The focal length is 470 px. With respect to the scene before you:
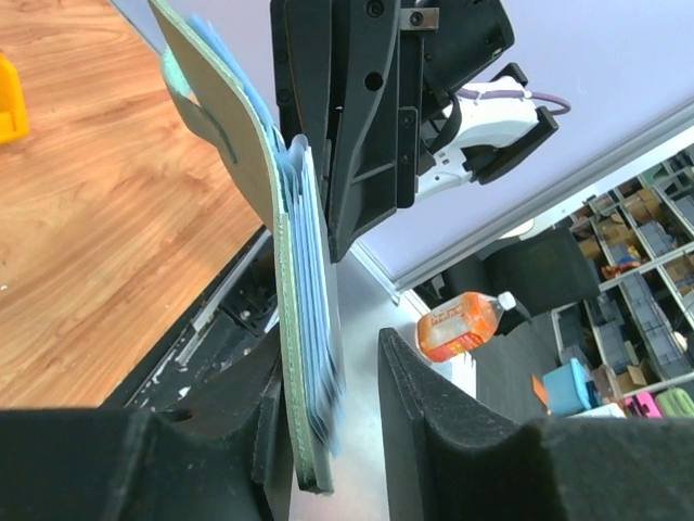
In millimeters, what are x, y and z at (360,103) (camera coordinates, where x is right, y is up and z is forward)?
(6, 65, 195)

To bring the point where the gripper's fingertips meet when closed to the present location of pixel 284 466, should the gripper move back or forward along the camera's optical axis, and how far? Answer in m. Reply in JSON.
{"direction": "back", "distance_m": 0.055}

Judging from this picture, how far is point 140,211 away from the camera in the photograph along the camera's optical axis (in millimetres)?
591

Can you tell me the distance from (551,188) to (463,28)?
62.1cm

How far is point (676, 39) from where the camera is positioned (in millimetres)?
679

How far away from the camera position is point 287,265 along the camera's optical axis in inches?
4.18

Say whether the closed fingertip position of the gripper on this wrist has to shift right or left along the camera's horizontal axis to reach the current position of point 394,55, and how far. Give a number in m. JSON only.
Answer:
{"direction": "right", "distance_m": 0.022}

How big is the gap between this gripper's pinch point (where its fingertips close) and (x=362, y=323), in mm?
707

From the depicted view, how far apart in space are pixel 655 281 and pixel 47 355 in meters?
5.499

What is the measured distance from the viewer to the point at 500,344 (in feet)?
12.223

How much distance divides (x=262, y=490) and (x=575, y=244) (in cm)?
294.4

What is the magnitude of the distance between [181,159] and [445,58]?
0.517 m

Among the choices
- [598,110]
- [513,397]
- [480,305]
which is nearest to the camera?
[598,110]

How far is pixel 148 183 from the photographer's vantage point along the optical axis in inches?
24.50

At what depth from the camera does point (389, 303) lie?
964 mm

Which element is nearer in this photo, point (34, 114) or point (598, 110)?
point (34, 114)

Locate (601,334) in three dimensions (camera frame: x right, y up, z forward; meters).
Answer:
(2.539, -0.742, 4.643)

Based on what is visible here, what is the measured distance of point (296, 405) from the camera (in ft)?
0.308

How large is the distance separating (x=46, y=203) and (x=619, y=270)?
5.573 meters

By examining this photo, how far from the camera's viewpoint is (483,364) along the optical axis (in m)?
3.281

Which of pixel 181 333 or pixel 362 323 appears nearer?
pixel 181 333

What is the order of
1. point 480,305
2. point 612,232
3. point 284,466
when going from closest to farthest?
point 284,466
point 480,305
point 612,232

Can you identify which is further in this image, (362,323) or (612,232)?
(612,232)

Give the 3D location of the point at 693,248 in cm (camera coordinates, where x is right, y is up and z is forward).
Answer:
(335.9, 12.1, 449.9)

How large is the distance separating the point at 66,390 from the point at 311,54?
15.22 inches

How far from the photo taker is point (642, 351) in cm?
429.3

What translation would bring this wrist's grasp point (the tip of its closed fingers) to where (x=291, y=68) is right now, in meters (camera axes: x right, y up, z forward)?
(-0.023, 0.103, 0.054)
